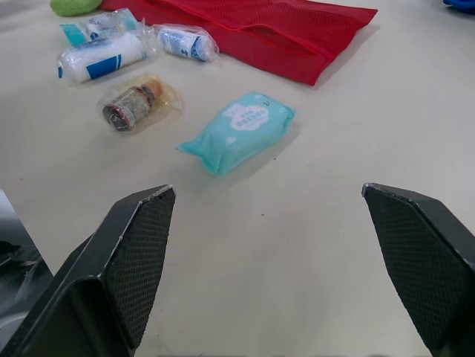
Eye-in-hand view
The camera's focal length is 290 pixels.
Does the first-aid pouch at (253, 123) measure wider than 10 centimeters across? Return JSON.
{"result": false}
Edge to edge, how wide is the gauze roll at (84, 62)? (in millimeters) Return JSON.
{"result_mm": 38}
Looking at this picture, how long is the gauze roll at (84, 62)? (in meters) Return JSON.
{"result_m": 0.100}
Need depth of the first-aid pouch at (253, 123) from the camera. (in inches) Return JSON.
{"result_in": 8.9}
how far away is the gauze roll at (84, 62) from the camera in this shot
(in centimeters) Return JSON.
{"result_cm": 30.0}
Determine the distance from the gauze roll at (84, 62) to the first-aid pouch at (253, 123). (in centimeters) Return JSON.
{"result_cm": 20.4}
